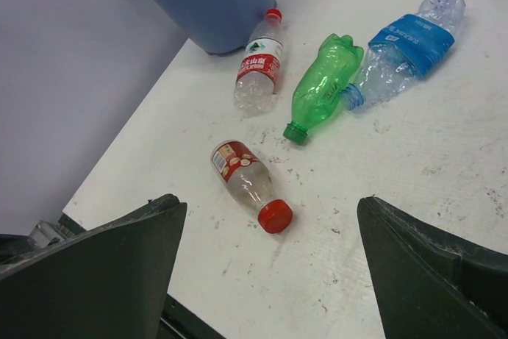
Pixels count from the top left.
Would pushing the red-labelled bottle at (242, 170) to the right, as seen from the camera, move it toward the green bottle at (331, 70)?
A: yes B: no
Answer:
A
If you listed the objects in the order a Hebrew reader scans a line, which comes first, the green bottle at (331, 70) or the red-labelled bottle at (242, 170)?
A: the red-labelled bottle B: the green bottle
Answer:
B
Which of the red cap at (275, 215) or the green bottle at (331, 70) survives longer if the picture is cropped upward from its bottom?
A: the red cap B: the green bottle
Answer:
B
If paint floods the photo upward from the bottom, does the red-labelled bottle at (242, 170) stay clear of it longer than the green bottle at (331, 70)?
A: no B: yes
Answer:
A
